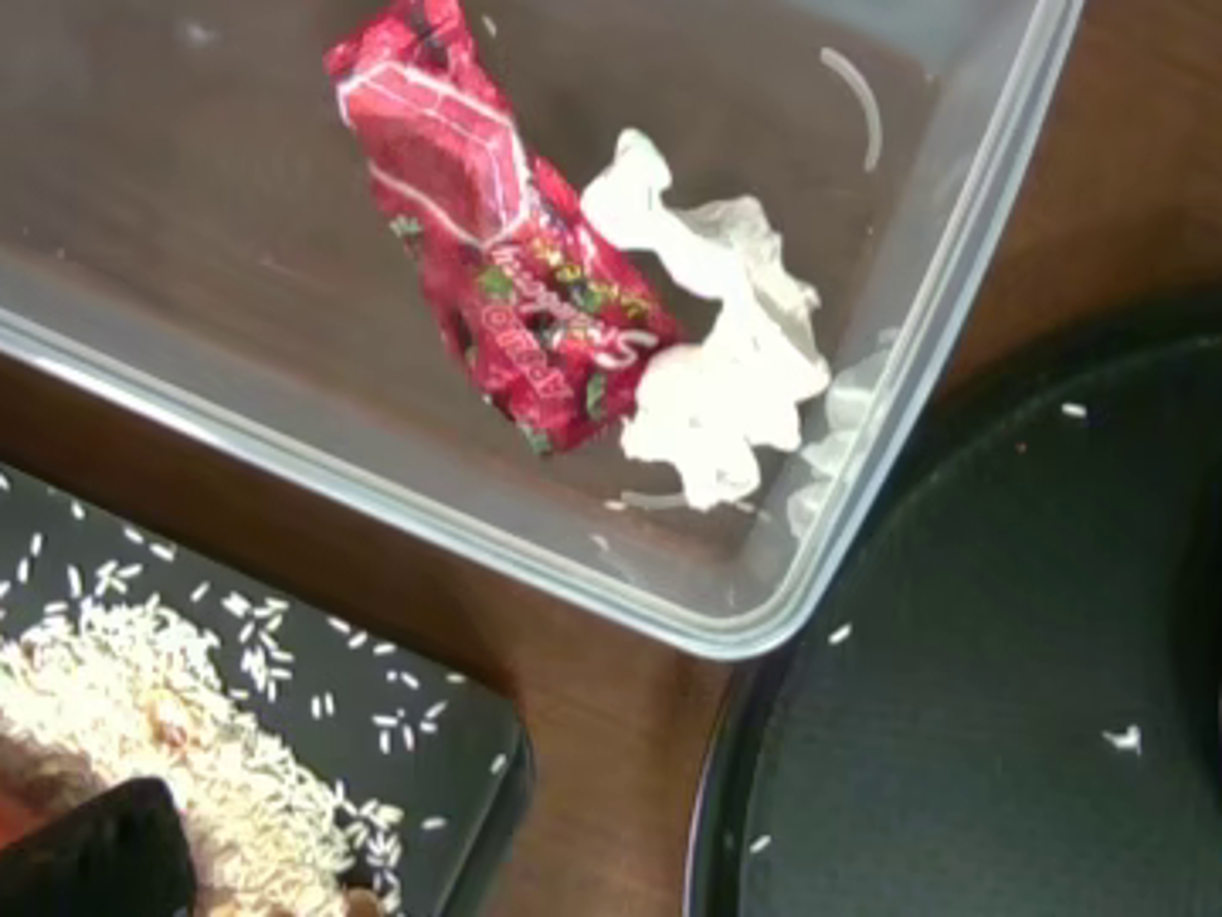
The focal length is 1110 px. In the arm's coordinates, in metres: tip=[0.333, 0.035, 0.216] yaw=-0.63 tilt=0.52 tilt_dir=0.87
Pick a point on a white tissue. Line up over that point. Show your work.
White tissue: pixel (724, 388)
Going straight down, the gripper lands at: (703, 653)
Gap right in the image: about 0.006 m
Gap up in the image: about 0.061 m
Image right, in the arm's axes = (cos(yaw), sin(yaw)) = (cos(-0.63), sin(-0.63)) = (0.808, -0.589)
Image up, in the arm's axes = (-sin(yaw), cos(yaw)) = (0.589, 0.808)
Move = gap right * image right + gap up * image up = 0.006 * (0.808, -0.589) + 0.061 * (0.589, 0.808) = (0.041, 0.046) m
Target = tip + move = (0.333, 0.035) + (0.041, 0.046) = (0.374, 0.081) m
Distance to move = sqrt(0.041^2 + 0.046^2) = 0.062 m
Already lined up (within 0.02 m)? 0.062 >= 0.02, so no
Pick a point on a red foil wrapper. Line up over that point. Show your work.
Red foil wrapper: pixel (551, 317)
Going straight down, the gripper lands at: (703, 653)
Gap right in the image: about -0.043 m
Gap up in the image: about 0.084 m
Image right, in the arm's axes = (cos(yaw), sin(yaw)) = (cos(-0.63), sin(-0.63)) = (0.808, -0.589)
Image up, in the arm's axes = (-sin(yaw), cos(yaw)) = (0.589, 0.808)
Move = gap right * image right + gap up * image up = -0.043 * (0.808, -0.589) + 0.084 * (0.589, 0.808) = (0.015, 0.093) m
Target = tip + move = (0.333, 0.035) + (0.015, 0.093) = (0.348, 0.128) m
Distance to move = sqrt(0.015^2 + 0.093^2) = 0.094 m
Already lined up (within 0.02 m)? 0.094 >= 0.02, so no
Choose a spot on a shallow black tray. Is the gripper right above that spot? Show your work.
Shallow black tray: pixel (1006, 864)
Going straight down, the gripper lands at: (703, 653)
Gap right in the image: about 0.090 m
Gap up in the image: about -0.072 m
Image right, in the arm's axes = (cos(yaw), sin(yaw)) = (cos(-0.63), sin(-0.63)) = (0.808, -0.589)
Image up, in the arm's axes = (-sin(yaw), cos(yaw)) = (0.589, 0.808)
Move = gap right * image right + gap up * image up = 0.090 * (0.808, -0.589) + (-0.072) * (0.589, 0.808) = (0.030, -0.111) m
Target = tip + move = (0.333, 0.035) + (0.030, -0.111) = (0.363, -0.076) m
Distance to move = sqrt(0.030^2 + (-0.111)^2) = 0.115 m
Lined up (within 0.02 m)? 0.115 >= 0.02, so no
